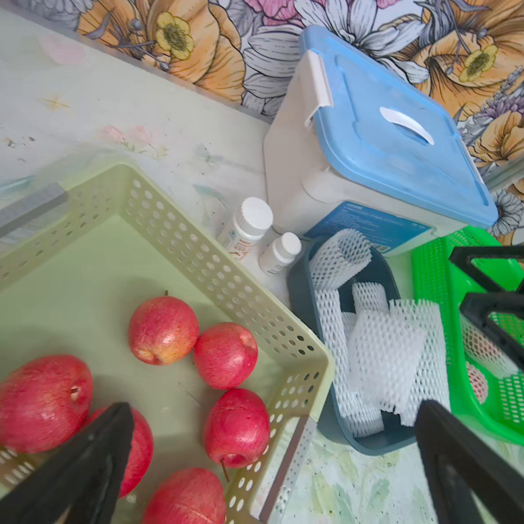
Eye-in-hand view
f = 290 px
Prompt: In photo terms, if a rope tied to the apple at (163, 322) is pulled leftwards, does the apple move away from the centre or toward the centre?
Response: away from the centre

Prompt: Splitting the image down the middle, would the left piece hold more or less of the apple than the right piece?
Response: more

